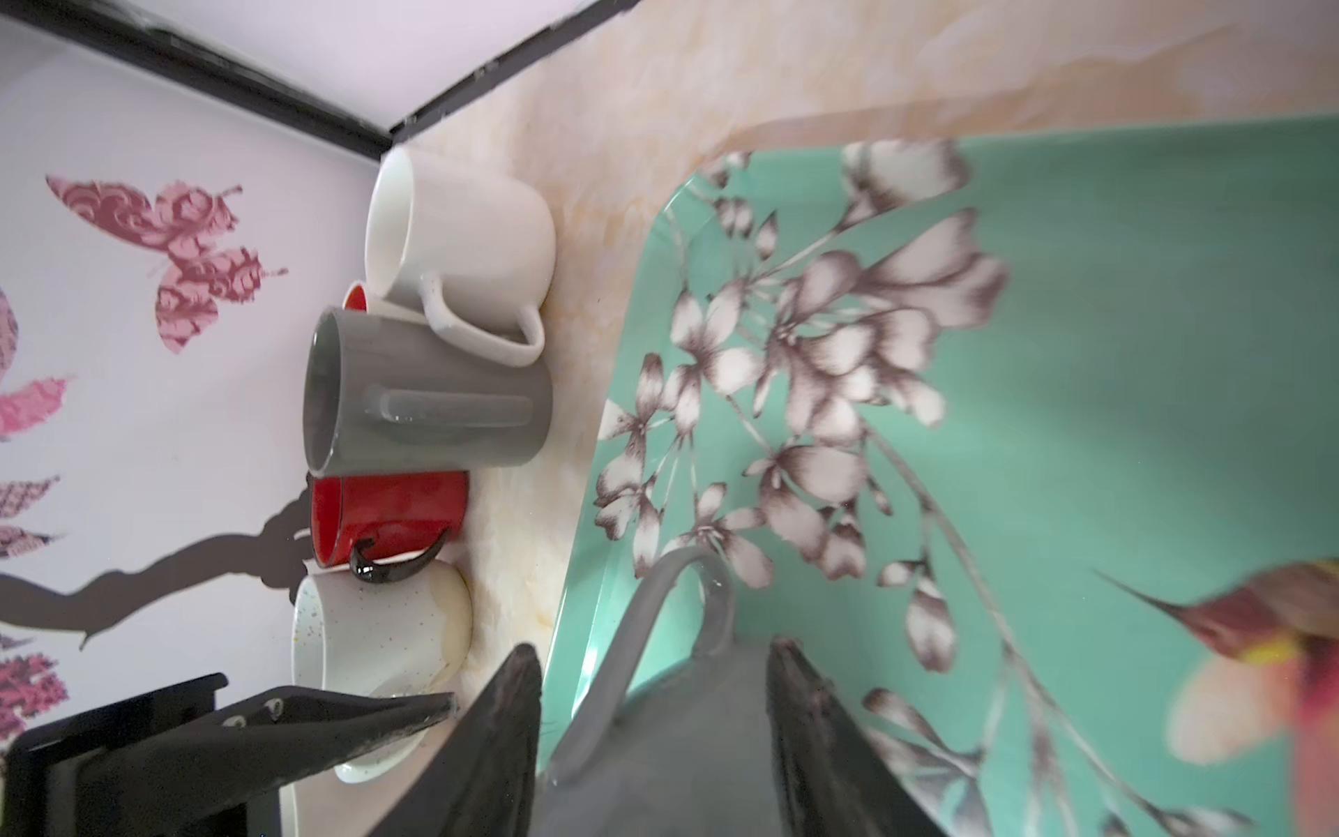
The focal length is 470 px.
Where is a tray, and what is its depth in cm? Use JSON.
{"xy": [973, 388], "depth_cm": 13.8}
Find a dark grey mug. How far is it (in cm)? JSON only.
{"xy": [406, 405], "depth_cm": 20.5}
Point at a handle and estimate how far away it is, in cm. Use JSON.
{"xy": [708, 562], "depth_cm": 17.9}
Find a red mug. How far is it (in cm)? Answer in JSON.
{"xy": [379, 518], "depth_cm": 31.2}
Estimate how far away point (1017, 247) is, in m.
0.133
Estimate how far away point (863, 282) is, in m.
0.162
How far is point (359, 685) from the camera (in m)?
0.282
